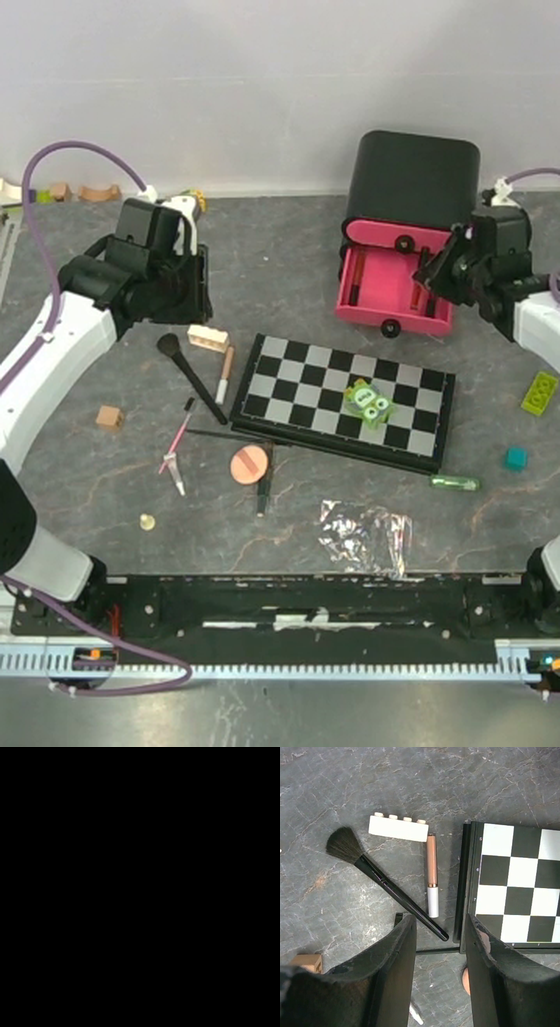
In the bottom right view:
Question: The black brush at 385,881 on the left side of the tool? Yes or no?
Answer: Yes.

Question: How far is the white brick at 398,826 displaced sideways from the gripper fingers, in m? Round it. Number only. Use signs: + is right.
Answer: -0.05

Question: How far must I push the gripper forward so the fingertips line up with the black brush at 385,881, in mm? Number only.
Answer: 120

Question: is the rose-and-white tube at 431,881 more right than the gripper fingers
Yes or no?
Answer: No.

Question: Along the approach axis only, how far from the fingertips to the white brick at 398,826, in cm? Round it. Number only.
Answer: 15

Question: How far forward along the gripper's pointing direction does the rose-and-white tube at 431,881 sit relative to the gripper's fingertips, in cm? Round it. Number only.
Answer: 12

